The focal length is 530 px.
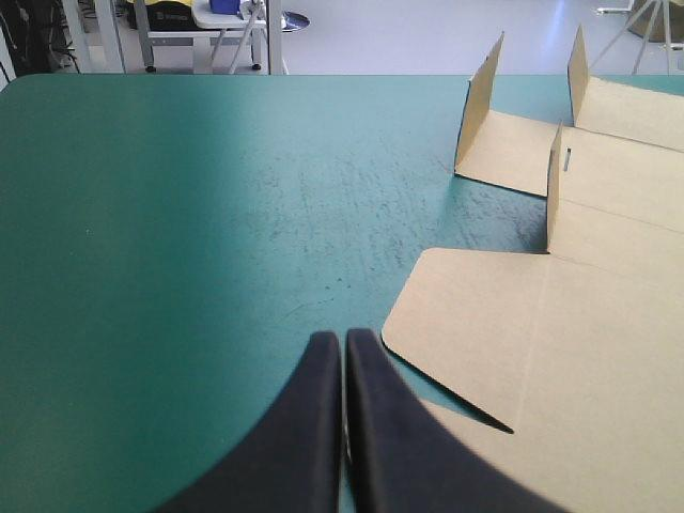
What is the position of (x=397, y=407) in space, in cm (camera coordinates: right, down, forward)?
(0.9, 2.8, 8.3)

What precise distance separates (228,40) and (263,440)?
9.504 ft

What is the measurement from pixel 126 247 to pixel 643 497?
15.25 inches

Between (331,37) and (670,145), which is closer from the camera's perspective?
(670,145)

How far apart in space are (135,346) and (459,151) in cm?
36.2

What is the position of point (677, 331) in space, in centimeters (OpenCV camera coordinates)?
(24.5, 7.4, 38.7)

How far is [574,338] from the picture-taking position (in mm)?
376

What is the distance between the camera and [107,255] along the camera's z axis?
0.42m

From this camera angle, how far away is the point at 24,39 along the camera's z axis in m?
1.93

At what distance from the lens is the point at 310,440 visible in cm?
7.4

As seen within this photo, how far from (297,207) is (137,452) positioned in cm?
25.3

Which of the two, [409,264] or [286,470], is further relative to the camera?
[409,264]

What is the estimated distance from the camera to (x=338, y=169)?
54.7 cm

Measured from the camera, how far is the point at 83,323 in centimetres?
36.5

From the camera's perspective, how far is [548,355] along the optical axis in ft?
1.19

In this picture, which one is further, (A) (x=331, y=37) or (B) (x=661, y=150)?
(A) (x=331, y=37)

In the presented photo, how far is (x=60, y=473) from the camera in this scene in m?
0.28

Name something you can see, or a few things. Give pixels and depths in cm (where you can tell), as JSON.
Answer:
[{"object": "point", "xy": [343, 337]}, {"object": "lid panel", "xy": [556, 331], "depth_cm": 38.1}]
